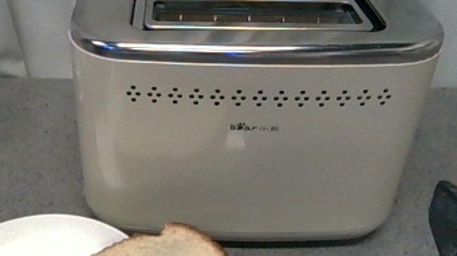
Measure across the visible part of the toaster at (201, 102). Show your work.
Physical size ~ 23.7 cm
Edges: (77, 101), (424, 104)
Apparent size = sqrt((424 - 77)**2 + (104 - 101)**2) = 347 px
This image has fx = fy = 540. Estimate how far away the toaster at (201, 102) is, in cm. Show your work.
Depth = focal length * physical size / apparent size = 540 * 23.7 / 347 = 36.9 cm
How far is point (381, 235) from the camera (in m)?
0.436
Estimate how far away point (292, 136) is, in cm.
36.0
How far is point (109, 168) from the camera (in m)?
0.390
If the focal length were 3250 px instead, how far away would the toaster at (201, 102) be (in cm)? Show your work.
Depth = focal length * physical size / apparent size = 3250 * 23.7 / 347 = 222.0 cm
